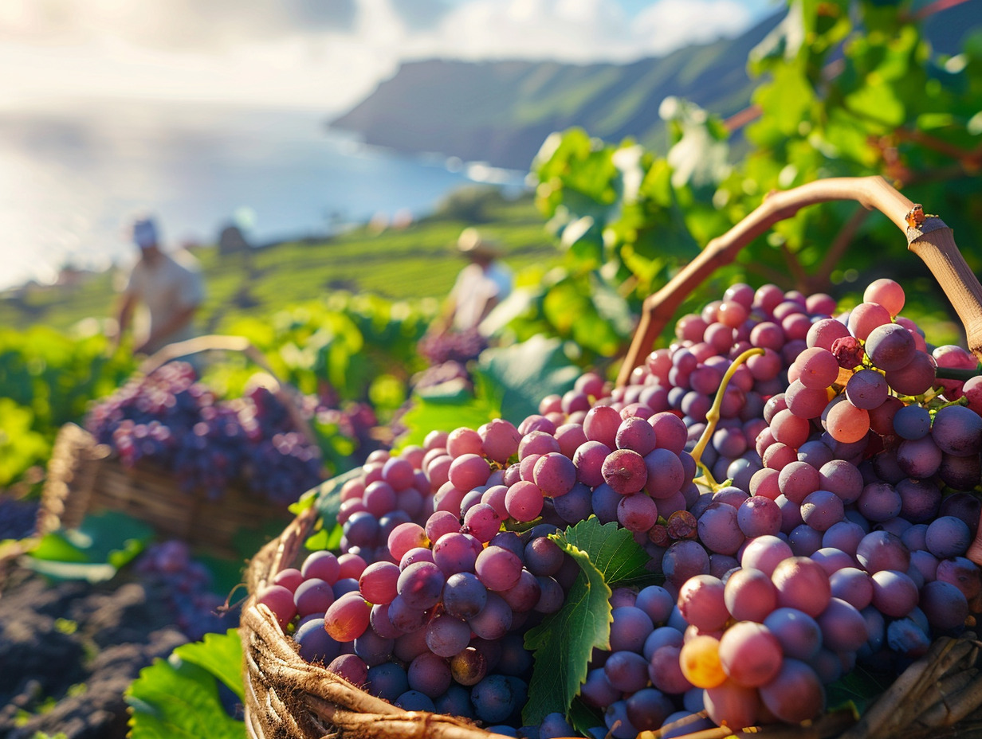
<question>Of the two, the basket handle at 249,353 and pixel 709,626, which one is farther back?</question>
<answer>The basket handle at 249,353</answer>
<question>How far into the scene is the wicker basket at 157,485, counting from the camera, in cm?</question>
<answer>98.7 centimetres</answer>
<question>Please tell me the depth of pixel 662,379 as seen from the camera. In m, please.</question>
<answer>0.563 metres</answer>
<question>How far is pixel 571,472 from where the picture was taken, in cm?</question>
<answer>47.3 centimetres</answer>
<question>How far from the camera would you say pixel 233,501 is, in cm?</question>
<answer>96.4 centimetres</answer>
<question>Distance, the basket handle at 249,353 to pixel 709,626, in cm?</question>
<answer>66.7 centimetres</answer>
